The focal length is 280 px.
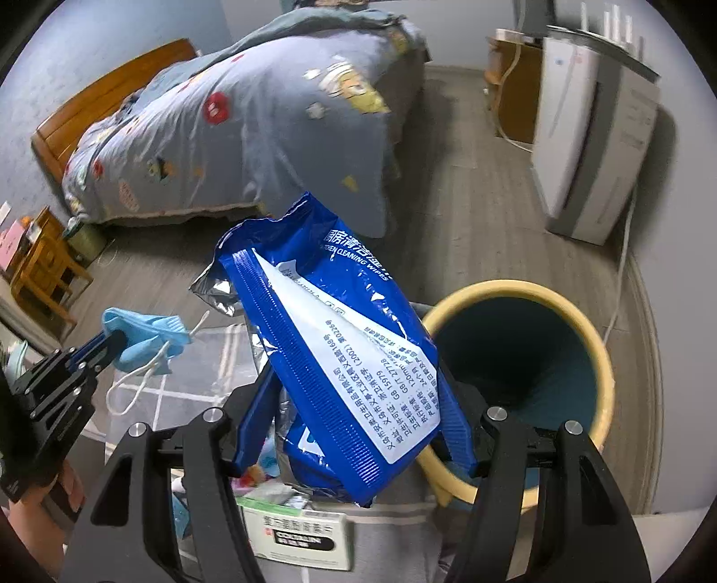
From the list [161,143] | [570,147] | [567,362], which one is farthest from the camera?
[161,143]

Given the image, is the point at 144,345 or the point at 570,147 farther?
the point at 570,147

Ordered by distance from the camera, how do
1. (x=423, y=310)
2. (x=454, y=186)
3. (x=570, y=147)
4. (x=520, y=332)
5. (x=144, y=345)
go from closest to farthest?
(x=144, y=345) → (x=520, y=332) → (x=423, y=310) → (x=570, y=147) → (x=454, y=186)

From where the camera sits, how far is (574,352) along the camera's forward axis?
263mm

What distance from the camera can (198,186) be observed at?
1.897 feet

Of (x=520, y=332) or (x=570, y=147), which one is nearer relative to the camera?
(x=520, y=332)

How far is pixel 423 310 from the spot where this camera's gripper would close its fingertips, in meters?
0.290

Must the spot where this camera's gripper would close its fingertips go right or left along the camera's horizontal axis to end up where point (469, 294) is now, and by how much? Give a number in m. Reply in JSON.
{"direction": "right", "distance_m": 0.131}

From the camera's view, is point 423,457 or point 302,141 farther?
point 302,141

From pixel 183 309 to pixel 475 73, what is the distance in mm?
3089

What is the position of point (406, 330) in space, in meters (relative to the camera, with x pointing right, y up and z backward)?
(0.021, -0.015, -0.110)

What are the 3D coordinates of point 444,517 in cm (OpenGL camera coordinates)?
(9.3, -23.3, -20.5)

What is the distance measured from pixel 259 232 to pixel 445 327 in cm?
23.4

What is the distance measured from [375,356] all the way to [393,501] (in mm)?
223

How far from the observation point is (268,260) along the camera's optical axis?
127 mm

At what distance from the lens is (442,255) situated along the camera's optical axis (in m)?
0.670

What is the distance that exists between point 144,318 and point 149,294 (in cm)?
86.0

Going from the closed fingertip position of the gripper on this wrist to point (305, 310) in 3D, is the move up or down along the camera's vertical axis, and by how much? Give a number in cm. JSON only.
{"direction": "up", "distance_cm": 3.0}

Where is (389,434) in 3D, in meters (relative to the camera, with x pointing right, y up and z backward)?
(0.011, -0.047, -0.084)

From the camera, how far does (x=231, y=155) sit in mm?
481

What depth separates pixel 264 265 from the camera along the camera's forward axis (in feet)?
0.386

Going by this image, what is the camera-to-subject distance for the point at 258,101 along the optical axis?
38.5 centimetres

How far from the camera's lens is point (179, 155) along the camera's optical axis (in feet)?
1.730

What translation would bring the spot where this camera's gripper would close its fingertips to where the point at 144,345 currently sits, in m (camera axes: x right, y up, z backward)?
(-0.143, 0.002, -0.015)

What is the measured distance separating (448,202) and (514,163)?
0.434 metres

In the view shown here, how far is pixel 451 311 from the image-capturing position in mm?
294

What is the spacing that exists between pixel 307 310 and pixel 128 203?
1137mm
